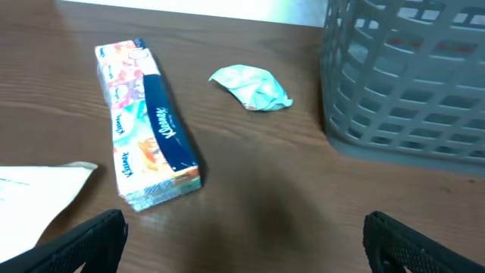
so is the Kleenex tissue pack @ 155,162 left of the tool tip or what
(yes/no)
Yes.

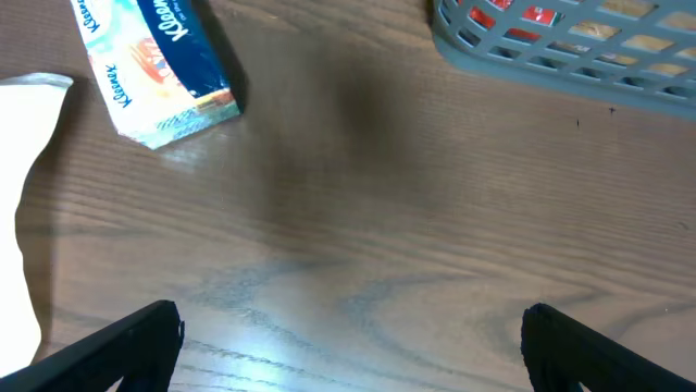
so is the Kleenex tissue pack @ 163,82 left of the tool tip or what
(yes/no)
Yes.

